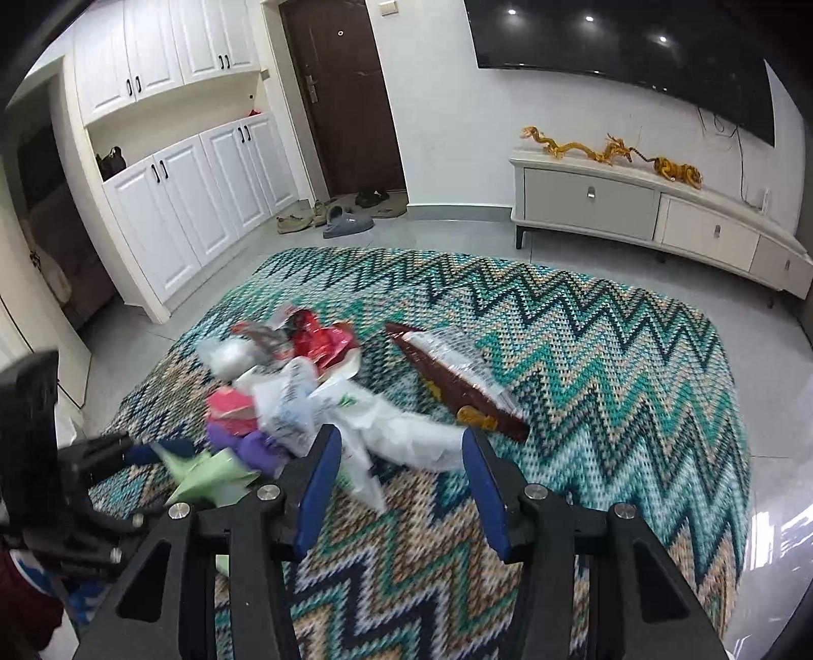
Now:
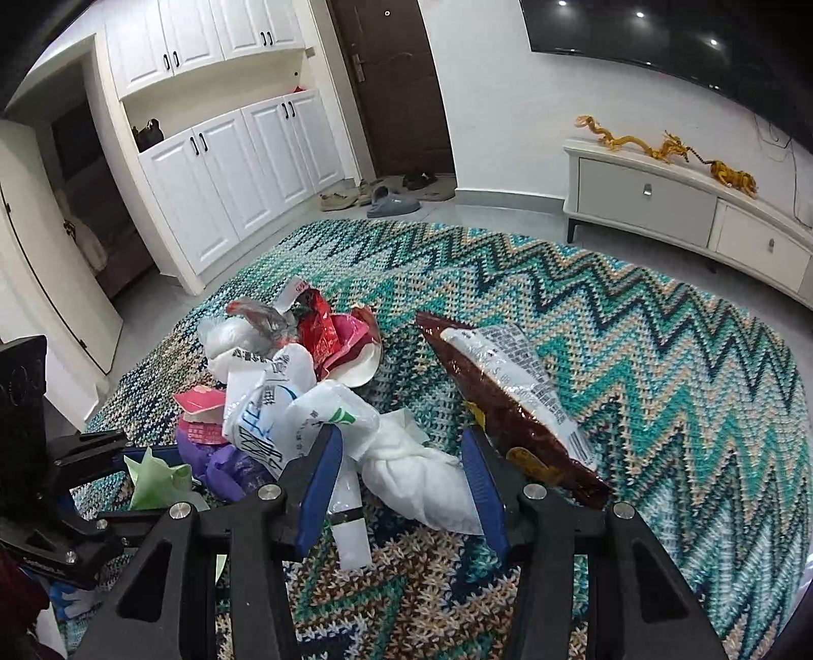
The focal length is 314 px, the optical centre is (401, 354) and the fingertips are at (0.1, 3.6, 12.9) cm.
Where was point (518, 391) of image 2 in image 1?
[458, 369]
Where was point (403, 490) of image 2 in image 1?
[398, 438]
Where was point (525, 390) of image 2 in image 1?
[463, 367]
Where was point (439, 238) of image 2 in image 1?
[395, 262]
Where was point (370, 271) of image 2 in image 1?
[341, 293]
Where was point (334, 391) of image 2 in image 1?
[339, 383]
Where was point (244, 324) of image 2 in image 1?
[245, 343]
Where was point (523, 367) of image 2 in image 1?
[461, 353]
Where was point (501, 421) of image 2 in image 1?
[451, 392]
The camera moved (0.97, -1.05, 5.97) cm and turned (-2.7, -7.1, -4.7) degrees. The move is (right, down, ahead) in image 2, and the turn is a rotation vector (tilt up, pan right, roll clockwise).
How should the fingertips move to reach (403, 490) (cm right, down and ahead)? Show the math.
In image 1: (398, 438)
Lens distortion: too large to triangulate
Depth by eye ≈ 10.2 cm
Right of the camera ≈ 0.1 cm
Down from the camera ≈ 4.7 cm
From the fingertips = (right, down, depth) - fingertips = (0.1, 4.7, 10.2) - (0.1, 3.6, 12.9) = (0.0, 1.1, -2.7) cm
Would closing now pinch that exact spot? maybe
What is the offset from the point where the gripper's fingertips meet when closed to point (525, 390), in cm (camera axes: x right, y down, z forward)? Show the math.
In image 1: (463, 367)
Lens distortion: small
With the camera's turn undone = (463, 367) rotated by (2.7, 7.1, 4.7) degrees = (504, 359)
Parallax in y = 359 - 390 = -31 px
Pixels from centre = 359 - 354 = 5 px
Depth = (focal length × move down - pixels from centre × move ahead) / parallax = (314 × (-1.05) - 5 × 5.97) / (-31) = (-329.7 - 29.85) / (-31) = -359.55 / (-31) = 11.6 cm
Right of the camera ≈ 4.9 cm
Down from the camera ≈ 1.4 cm
From the fingertips = (right, down, depth) - fingertips = (4.9, 1.4, 11.6) - (0.1, 3.6, 12.9) = (4.8, -2.2, -1.3) cm
Would closing now pinch that exact spot? no
